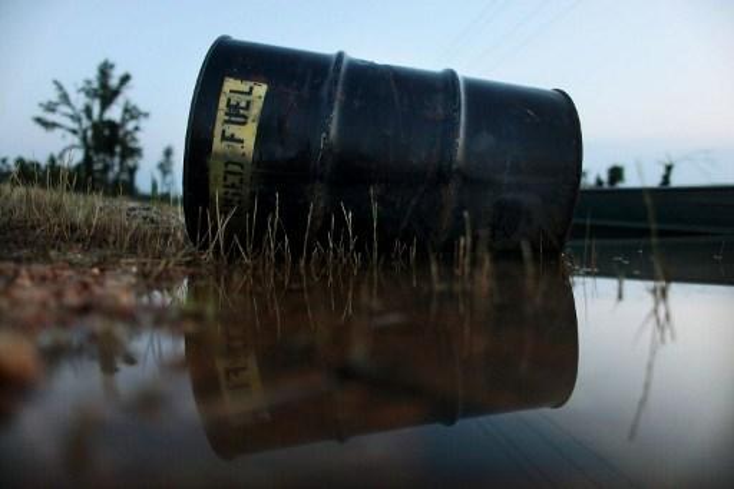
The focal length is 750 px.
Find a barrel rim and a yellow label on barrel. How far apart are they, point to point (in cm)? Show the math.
Barrel rim: pixel (189, 167), depth ≈ 159.9 cm
Yellow label on barrel: pixel (234, 145), depth ≈ 158.5 cm
Gap across the image ≈ 10.7 cm
Depth gap = 159.9 − 158.5 = 1.4 cm
Total distance = √(gap across the image² + depth gap²) = √(10.7² + 1.4²) = 10.8 cm
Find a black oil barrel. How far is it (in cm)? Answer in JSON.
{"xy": [373, 152], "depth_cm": 162.8}
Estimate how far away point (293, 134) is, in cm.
159.9
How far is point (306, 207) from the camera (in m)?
1.643
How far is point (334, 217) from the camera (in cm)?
166.2
